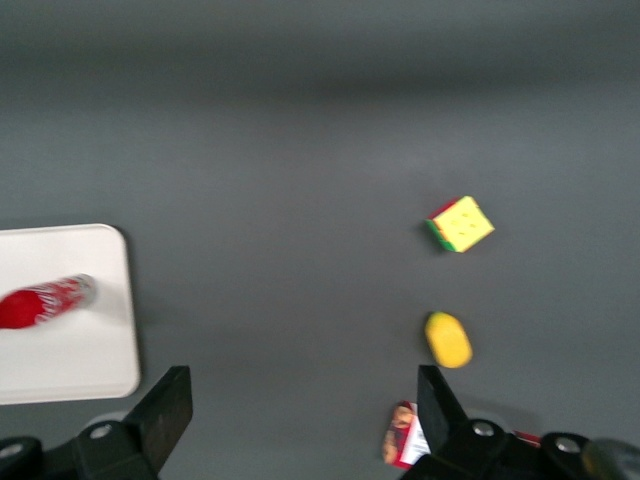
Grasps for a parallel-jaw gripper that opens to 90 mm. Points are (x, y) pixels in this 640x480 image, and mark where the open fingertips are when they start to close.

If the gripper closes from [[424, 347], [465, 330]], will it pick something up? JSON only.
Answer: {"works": true}

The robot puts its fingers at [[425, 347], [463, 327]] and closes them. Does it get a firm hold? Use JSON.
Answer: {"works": true}

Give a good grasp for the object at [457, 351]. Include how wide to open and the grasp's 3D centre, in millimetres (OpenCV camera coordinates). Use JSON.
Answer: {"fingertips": [[423, 347], [466, 328]], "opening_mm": 68, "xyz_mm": [175, 142, 560]}

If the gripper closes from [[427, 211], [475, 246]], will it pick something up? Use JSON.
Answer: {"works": true}

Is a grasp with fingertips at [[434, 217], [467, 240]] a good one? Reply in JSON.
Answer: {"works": false, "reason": "too_narrow"}

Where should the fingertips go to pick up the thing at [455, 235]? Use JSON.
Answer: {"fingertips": [[433, 241], [480, 207]]}

